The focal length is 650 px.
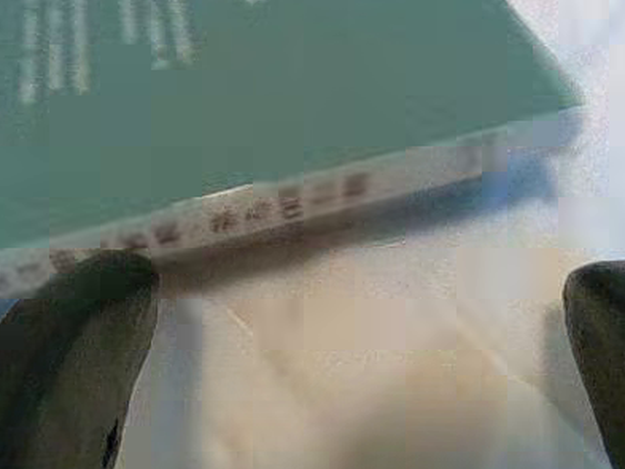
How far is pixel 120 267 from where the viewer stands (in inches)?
3.60

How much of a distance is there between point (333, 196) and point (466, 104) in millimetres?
30

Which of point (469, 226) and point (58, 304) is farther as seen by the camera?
point (469, 226)

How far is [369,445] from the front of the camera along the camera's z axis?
0.116 m

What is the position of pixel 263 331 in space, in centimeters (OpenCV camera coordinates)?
(-0.9, 1.8, 12.2)

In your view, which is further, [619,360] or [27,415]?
[619,360]

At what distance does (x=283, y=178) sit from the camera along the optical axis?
111 mm

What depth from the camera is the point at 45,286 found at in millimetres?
85

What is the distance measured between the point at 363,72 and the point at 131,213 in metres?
0.050

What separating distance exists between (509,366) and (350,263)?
3.5 centimetres

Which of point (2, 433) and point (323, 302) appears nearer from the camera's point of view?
point (2, 433)

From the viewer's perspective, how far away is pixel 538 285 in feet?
0.413

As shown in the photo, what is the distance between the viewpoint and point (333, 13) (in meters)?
0.130

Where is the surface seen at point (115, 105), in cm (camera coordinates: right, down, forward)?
(-3.7, -2.4, 12.0)

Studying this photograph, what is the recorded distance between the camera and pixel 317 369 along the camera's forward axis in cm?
12.1

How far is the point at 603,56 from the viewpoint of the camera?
147 mm

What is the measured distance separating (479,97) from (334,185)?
3.2cm

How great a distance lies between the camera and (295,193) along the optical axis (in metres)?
0.115

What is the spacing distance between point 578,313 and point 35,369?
0.248 feet

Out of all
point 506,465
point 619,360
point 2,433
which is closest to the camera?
point 2,433

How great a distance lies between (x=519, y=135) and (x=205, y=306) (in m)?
0.067

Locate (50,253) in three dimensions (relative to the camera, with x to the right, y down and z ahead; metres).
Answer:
(-0.043, 0.003, 0.106)

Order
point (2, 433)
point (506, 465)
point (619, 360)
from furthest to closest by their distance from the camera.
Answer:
point (506, 465) → point (619, 360) → point (2, 433)
